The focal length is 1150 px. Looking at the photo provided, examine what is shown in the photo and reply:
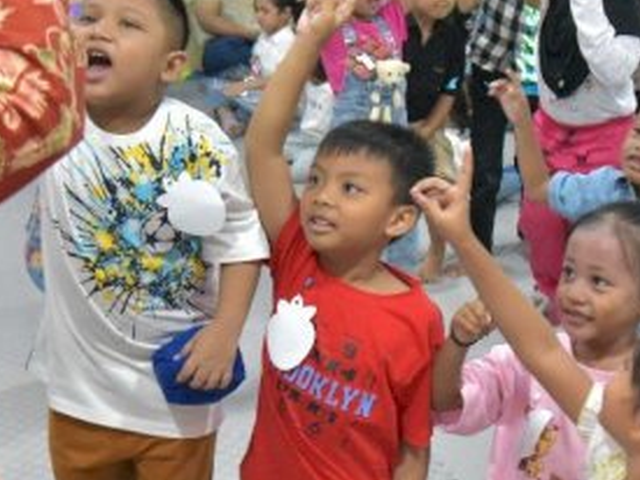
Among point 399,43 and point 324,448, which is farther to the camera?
point 399,43

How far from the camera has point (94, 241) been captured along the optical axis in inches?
75.2

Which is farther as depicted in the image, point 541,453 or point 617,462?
point 541,453

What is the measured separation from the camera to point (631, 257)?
1.88 metres

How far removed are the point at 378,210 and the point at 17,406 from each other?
5.38ft

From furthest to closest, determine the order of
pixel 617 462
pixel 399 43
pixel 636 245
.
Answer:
pixel 399 43, pixel 636 245, pixel 617 462

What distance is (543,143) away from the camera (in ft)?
11.1

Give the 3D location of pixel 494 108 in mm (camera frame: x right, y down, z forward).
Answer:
(550, -418, 3745)

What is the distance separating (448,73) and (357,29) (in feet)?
1.04

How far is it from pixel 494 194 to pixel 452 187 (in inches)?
82.8

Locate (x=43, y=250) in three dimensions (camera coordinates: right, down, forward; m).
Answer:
(-0.49, 0.02, 1.98)

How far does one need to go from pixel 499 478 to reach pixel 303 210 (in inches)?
24.8

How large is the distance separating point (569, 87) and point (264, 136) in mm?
1550

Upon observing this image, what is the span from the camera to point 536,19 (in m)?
3.64

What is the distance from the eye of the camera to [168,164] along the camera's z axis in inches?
74.2

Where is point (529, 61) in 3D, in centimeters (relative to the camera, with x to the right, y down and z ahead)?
(65, -55, 368)

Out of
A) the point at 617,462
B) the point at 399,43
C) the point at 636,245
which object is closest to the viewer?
the point at 617,462

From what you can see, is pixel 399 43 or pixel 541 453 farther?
pixel 399 43

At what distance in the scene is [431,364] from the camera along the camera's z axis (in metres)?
1.93

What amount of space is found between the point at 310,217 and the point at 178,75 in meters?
0.32

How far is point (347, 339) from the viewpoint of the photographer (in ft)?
6.21

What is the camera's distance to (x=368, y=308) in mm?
1891

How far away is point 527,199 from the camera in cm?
286
